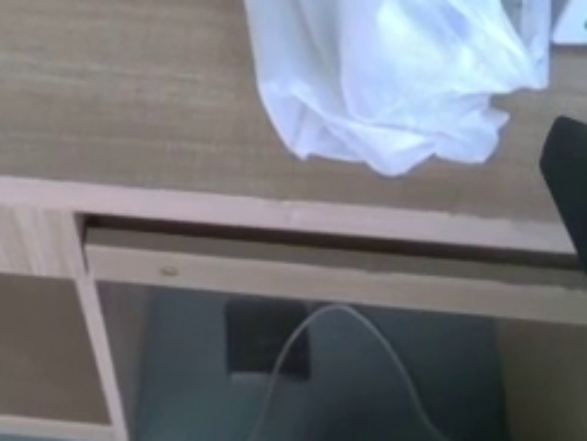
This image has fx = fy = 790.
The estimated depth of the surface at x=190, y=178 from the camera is 39 centimeters.
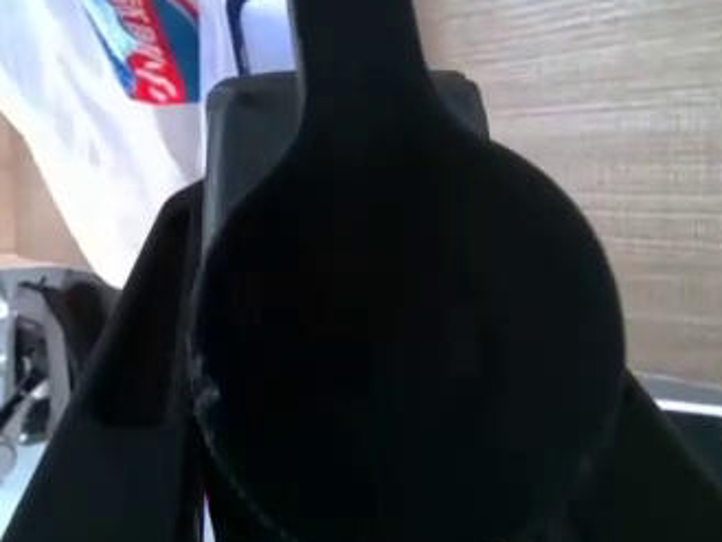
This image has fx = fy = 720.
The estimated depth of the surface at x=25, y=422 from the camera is 201 centimeters.
